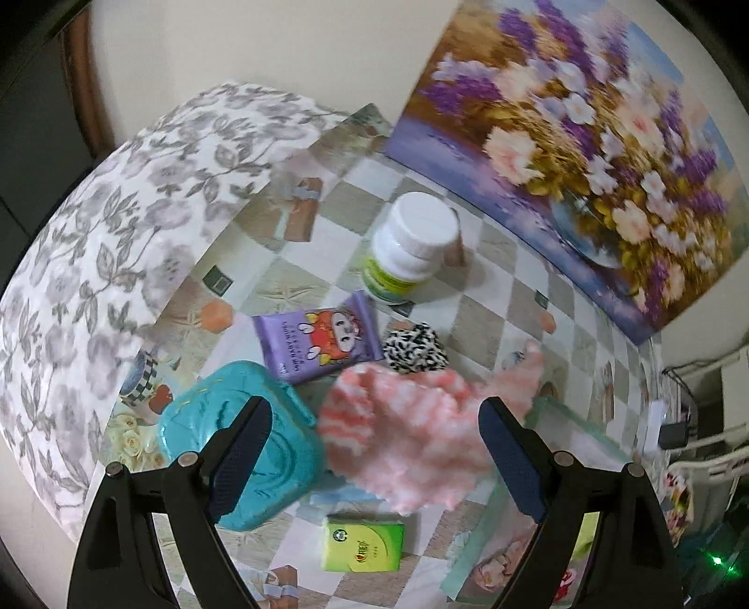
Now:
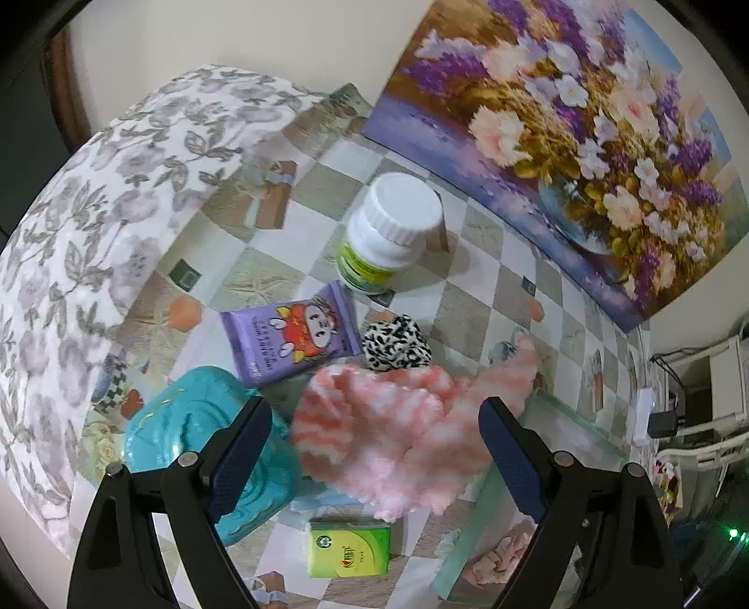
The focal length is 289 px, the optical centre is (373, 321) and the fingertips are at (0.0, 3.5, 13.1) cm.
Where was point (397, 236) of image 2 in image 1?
[417, 250]
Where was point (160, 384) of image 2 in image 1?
[190, 380]
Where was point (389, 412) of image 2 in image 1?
[408, 409]
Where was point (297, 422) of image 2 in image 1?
[322, 417]
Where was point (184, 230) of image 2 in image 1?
[217, 239]
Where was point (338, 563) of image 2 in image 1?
[352, 558]
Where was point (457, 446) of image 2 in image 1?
[470, 442]
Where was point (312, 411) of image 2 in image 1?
[337, 407]
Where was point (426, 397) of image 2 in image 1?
[442, 396]
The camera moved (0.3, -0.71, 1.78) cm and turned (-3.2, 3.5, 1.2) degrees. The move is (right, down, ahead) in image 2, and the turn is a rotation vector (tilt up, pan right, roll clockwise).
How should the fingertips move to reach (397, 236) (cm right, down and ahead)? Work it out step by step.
In image 1: (417, 250)
Lens distortion: small
Without the rotation = (417, 250) rotated by (3.2, -3.5, -1.2) degrees = (398, 232)
Disparity in y = 232 - 236 = -4 px, too small to triangulate
Depth by eye ≈ 17.0 cm
Right of the camera ≈ 1.5 cm
Down from the camera ≈ -5.2 cm
From the fingertips = (right, down, depth) - fingertips = (1.5, -5.2, 17.0) - (0.0, 3.5, 13.1) = (1.5, -8.7, 3.9) cm
Between the fingers? no
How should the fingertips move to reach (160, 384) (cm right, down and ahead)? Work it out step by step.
In image 1: (190, 380)
Lens distortion: too large to triangulate
Depth by eye ≈ 17.4 cm
Right of the camera ≈ -16.4 cm
Down from the camera ≈ 4.8 cm
From the fingertips = (right, down, depth) - fingertips = (-16.4, 4.8, 17.4) - (0.0, 3.5, 13.1) = (-16.4, 1.3, 4.3) cm
Between the fingers? no
